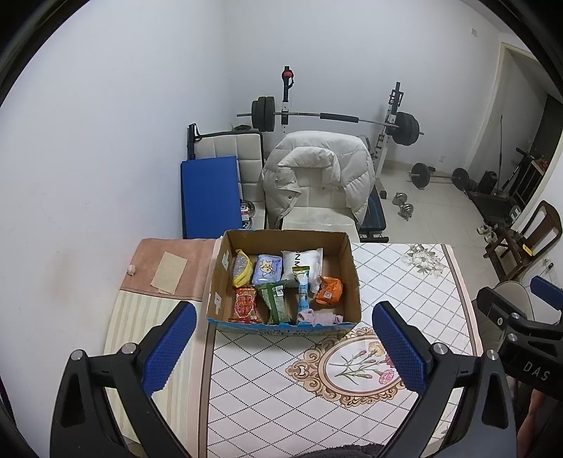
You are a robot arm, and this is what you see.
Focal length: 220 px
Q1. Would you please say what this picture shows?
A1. It shows an open cardboard box of colourful packets and other small items on a patterned table, with gripper parts in the foreground and weightlifting equipment behind.

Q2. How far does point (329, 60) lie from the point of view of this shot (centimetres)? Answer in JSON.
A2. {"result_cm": 134.2}

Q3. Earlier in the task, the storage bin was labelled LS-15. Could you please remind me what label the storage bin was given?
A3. The storage bin was labelled LS-15.

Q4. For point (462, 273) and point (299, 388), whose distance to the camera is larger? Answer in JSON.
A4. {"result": "point (462, 273)"}

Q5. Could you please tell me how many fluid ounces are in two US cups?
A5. There are 16 US fluid ounces in two US cups.

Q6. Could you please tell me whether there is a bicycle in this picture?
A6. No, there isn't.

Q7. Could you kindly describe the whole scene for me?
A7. A table with a patterned covering holds an open cardboard box filled with colourful packaged items, and black gripper parts with blue pads reach in from the lower edges. Behind it are chairs, one draped with a pale puffy jacket, along with a barbell on a rack and more weights on the floor. The room has plain white walls and a doorway on the right.

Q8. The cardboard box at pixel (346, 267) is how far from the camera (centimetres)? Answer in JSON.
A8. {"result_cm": 53.4}

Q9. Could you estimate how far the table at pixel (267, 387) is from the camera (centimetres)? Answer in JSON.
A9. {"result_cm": 40.2}

